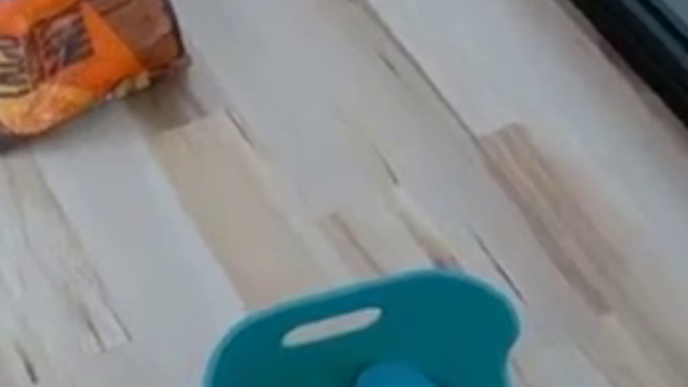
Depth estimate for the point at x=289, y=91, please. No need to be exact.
About 38 cm
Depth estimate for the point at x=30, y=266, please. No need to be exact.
About 30 cm
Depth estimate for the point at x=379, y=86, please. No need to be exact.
About 40 cm
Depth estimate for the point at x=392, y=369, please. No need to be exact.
About 30 cm
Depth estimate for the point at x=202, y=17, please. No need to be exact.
About 39 cm
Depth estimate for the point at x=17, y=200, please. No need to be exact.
About 32 cm
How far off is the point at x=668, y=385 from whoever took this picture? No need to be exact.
About 35 cm
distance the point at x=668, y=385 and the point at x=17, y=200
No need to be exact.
About 26 cm
